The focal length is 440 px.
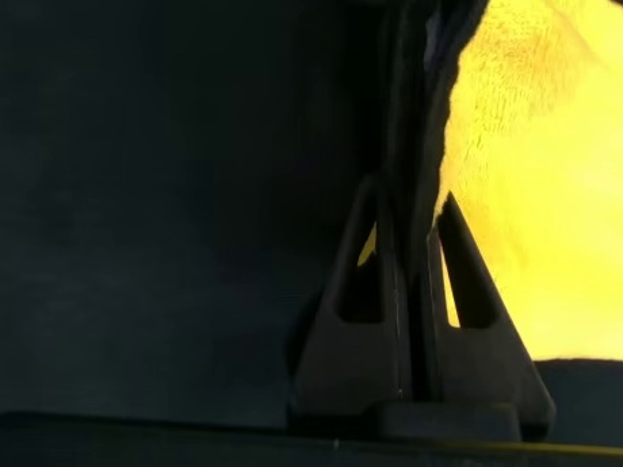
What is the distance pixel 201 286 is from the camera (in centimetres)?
14.8

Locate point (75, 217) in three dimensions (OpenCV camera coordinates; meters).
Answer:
(-0.071, -0.005, 0.138)

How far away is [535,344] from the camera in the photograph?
18.9 cm

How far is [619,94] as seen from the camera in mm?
197

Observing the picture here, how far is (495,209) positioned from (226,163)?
4.51 inches

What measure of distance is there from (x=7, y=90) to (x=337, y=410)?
13.0 centimetres

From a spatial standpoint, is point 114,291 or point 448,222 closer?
point 448,222

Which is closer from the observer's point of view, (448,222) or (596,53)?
(448,222)

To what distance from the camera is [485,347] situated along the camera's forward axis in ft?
0.27

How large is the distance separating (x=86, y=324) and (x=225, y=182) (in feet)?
0.20

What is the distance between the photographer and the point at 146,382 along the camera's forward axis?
0.14 meters

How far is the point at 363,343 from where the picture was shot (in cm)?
8.5

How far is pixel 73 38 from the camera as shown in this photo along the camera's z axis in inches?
5.36

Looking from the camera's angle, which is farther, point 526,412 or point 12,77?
point 12,77

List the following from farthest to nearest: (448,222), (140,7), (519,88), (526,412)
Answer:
1. (519,88)
2. (140,7)
3. (448,222)
4. (526,412)

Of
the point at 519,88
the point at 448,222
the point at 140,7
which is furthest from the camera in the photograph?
the point at 519,88

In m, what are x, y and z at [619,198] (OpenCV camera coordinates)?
(0.152, -0.017, 0.201)

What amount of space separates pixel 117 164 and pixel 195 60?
4.2cm

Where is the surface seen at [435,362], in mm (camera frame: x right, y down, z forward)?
(24, 25, 82)

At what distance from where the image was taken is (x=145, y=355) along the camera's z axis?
5.69 inches

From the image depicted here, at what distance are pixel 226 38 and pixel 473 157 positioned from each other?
107 millimetres

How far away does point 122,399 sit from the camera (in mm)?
143

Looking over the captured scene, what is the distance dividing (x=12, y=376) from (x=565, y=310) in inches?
8.31
